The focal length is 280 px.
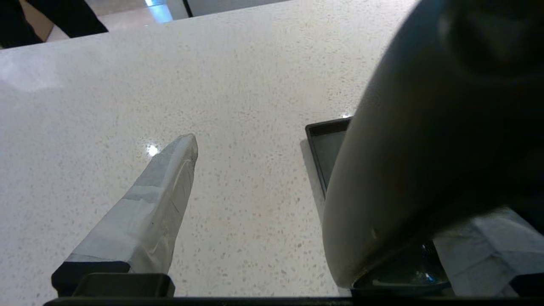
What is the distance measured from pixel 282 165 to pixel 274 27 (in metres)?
0.27

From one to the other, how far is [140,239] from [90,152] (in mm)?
328

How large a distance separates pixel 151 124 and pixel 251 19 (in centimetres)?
25.7

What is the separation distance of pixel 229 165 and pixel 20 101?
1.218 feet

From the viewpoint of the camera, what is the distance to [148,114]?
0.37 m

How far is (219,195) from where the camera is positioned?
0.966 feet

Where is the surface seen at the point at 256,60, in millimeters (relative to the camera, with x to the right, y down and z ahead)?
(-29, -145, 414)

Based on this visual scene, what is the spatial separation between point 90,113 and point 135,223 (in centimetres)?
38.0

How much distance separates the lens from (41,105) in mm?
410

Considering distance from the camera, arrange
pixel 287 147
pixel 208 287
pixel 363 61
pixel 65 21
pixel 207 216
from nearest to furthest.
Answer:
pixel 208 287, pixel 207 216, pixel 287 147, pixel 363 61, pixel 65 21

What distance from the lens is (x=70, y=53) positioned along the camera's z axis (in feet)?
1.58

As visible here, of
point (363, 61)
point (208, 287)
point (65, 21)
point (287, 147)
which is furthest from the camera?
point (65, 21)

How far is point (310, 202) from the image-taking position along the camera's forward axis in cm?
28.0

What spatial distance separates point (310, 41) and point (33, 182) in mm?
416

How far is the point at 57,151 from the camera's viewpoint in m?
0.35

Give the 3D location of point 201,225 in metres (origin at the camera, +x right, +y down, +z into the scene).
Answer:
(-0.075, 0.069, 0.278)

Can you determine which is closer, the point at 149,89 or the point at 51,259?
the point at 51,259

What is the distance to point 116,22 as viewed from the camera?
8.172 ft

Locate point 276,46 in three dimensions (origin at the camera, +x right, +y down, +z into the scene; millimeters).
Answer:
(1, -170, 427)

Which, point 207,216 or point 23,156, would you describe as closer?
point 207,216

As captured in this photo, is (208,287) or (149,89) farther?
(149,89)

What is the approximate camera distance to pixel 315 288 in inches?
9.32

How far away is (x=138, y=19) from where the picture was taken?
2.46 metres
